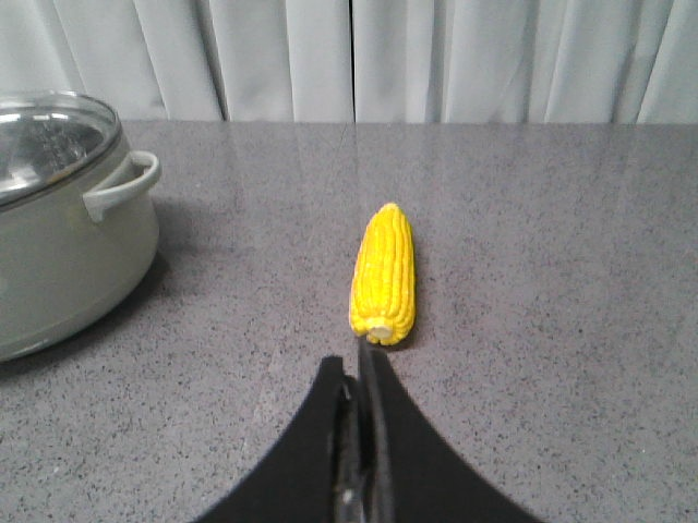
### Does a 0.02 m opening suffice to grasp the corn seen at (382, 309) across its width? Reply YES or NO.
NO

